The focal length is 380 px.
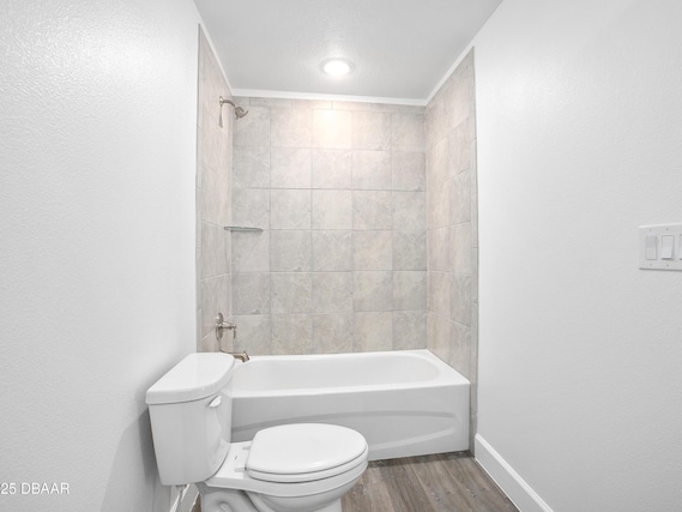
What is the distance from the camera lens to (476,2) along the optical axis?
1.83 m

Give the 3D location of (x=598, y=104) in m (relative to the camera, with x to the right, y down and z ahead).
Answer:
(0.85, -0.50, 1.20)

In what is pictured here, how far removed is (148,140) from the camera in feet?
4.36

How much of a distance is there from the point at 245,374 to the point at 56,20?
87.4 inches

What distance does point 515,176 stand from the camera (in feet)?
5.68

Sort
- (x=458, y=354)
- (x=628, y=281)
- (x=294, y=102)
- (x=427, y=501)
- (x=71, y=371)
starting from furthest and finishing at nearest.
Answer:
(x=294, y=102) → (x=458, y=354) → (x=427, y=501) → (x=628, y=281) → (x=71, y=371)

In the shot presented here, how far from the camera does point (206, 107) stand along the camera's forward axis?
6.96 feet

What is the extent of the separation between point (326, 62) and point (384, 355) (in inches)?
81.4

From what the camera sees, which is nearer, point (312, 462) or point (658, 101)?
point (658, 101)

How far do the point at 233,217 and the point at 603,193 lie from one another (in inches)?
90.8

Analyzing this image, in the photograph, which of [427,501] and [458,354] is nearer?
[427,501]

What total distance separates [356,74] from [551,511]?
8.53ft

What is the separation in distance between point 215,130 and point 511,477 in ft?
8.05

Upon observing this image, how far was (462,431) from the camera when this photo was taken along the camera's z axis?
7.25 feet

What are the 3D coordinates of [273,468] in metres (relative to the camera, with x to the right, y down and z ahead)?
(-0.23, 0.74, 1.32)

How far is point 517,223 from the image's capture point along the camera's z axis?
173 cm

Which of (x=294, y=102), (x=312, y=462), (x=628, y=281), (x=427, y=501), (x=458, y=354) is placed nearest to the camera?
(x=628, y=281)

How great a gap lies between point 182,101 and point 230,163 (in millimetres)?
1033

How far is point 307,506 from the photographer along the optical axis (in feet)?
4.42

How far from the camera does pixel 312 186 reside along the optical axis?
2.85 meters

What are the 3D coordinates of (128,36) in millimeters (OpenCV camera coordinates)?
(-645, -669, 1175)

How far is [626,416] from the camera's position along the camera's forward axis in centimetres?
111

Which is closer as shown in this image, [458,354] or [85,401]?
[85,401]
